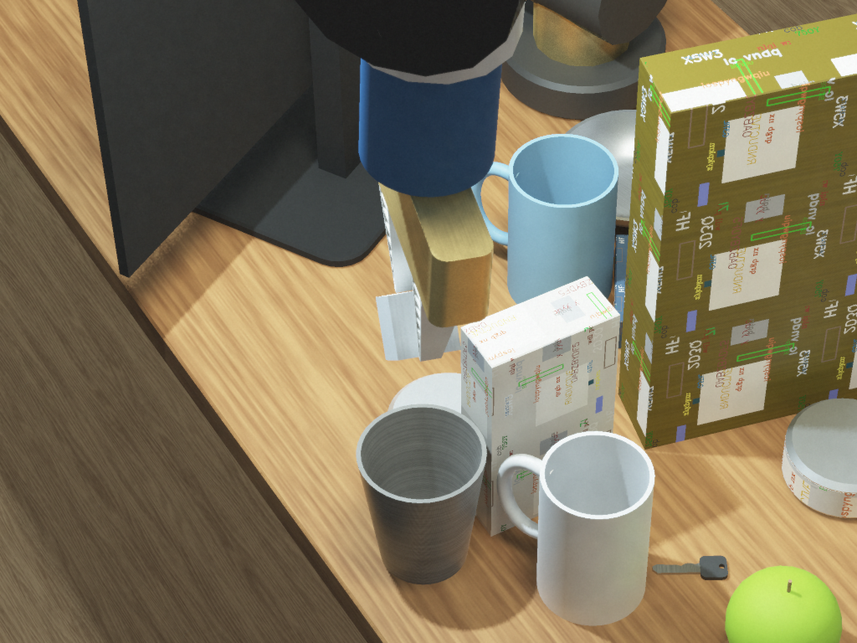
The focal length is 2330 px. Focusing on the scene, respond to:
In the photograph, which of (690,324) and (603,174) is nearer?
(690,324)

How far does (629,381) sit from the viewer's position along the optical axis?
1626 mm

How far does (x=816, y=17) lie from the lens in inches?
135.44

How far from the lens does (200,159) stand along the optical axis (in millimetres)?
1649

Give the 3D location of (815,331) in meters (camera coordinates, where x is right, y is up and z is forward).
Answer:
(0.264, -0.007, 1.590)

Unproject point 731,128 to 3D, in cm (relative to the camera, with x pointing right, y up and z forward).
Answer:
(18.5, 11.8, 142.8)

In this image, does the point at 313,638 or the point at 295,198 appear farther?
the point at 313,638

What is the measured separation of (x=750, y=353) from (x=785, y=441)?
0.065m

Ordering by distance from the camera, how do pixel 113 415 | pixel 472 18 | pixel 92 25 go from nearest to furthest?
pixel 472 18 → pixel 92 25 → pixel 113 415

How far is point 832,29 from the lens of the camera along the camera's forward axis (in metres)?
1.457

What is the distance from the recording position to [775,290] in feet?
5.075

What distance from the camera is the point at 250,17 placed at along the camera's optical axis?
1639 mm

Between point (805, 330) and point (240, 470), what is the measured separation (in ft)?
4.475

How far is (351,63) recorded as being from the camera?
1.746m

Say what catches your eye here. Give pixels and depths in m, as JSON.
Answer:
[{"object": "key", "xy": [702, 568], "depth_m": 1.550}, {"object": "mug", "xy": [556, 230], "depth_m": 1.651}]

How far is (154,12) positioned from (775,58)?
0.403 metres

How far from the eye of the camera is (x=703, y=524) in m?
1.581

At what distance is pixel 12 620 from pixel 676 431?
128.4 centimetres
